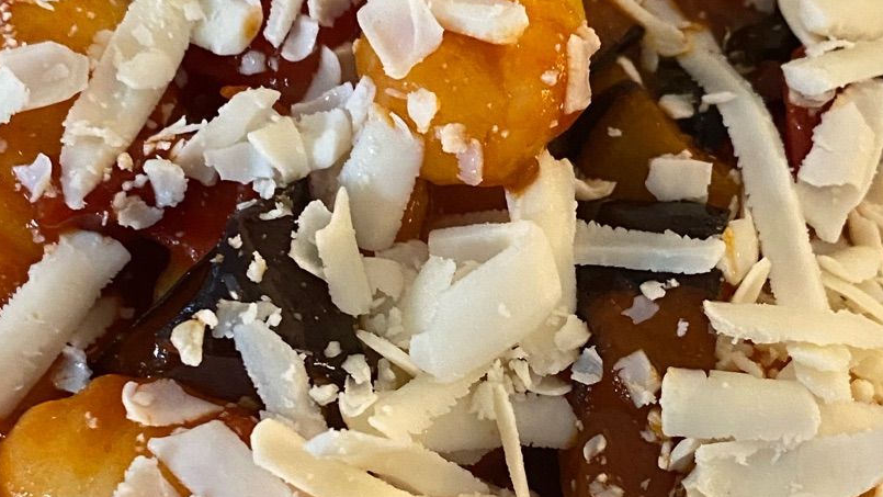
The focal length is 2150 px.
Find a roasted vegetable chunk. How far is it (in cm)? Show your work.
Pixel: (230, 292)
Edge pixels: (103, 369), (303, 268)
Size in the image = √((303 − 103)² + (369 − 268)²) = 224 px
Actual size ≈ 1.8 cm
Distance = focal length × actual size / size in the image = 2150 × 1.8 / 224 = 17.3 cm
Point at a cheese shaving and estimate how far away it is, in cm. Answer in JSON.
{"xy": [31, 327], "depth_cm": 17.3}
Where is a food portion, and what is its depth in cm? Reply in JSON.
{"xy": [439, 329], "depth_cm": 16.8}
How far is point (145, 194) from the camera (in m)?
0.176
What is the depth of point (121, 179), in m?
0.175
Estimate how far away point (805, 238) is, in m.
0.180
